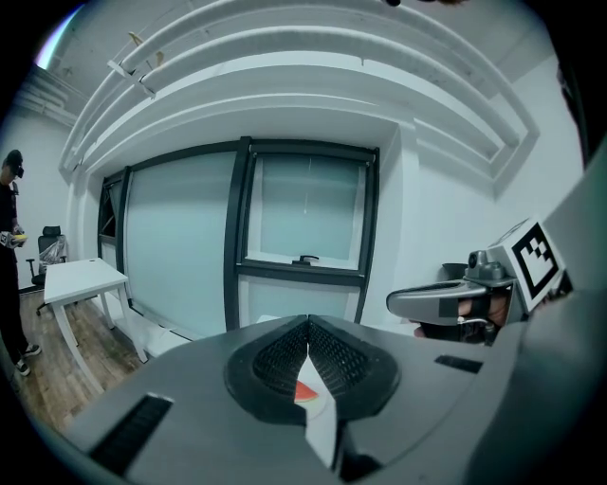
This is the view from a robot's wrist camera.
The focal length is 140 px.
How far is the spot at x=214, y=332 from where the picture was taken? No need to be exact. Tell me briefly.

Approximately 42in.

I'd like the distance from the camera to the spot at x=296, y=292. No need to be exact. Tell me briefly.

Close to 40in.

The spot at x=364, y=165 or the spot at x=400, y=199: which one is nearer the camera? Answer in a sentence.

The spot at x=400, y=199 is closer to the camera.

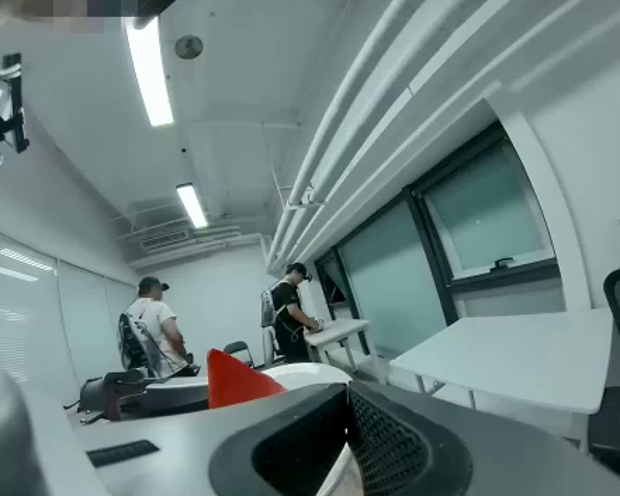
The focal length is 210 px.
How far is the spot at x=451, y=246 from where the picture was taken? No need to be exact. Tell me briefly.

Approximately 56in.

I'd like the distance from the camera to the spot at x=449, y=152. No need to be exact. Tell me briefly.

Close to 48in.

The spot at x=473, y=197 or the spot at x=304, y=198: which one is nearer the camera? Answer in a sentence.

The spot at x=473, y=197 is closer to the camera.

